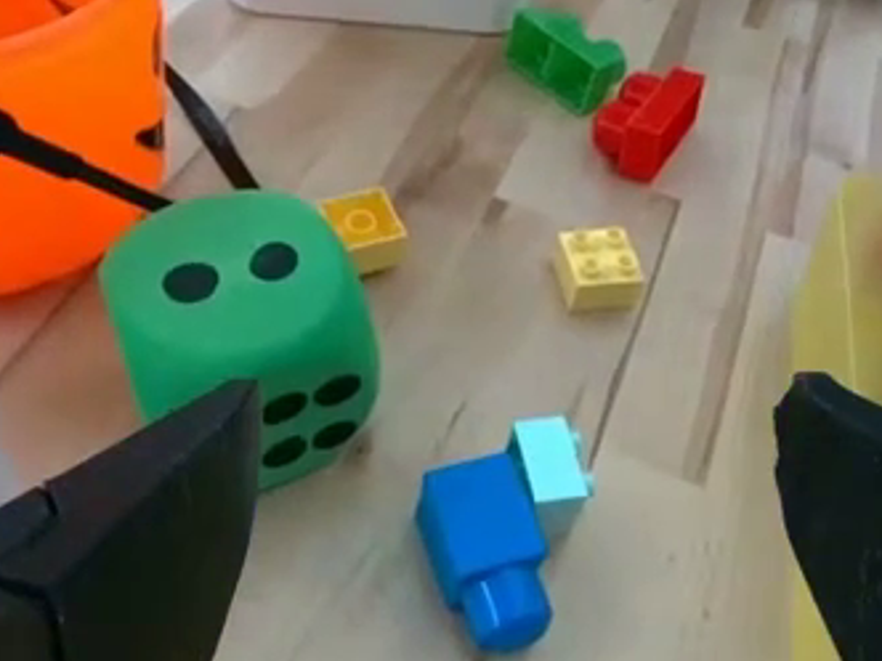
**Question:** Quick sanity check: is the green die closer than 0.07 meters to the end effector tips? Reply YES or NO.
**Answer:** NO.

